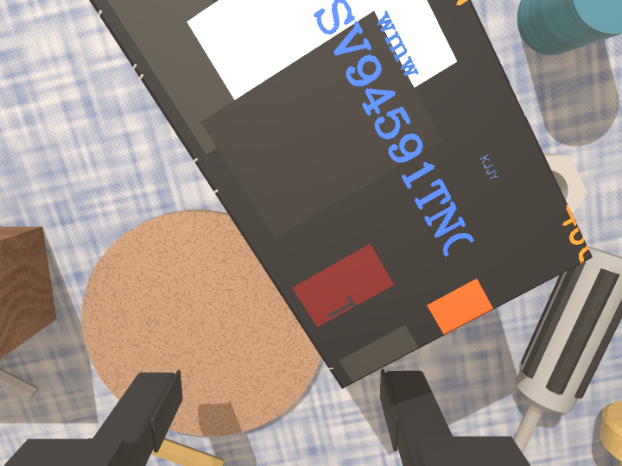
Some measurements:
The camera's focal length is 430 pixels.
What's the camera depth reading for the coaster located at (197, 323)? I need it in cm.
Answer: 17.0 cm
What's the camera depth reading for the box located at (359, 160)? I need it in cm.
Answer: 8.4 cm
What's the camera depth reading for the screwdriver located at (570, 339)? I need it in cm.
Answer: 15.3 cm
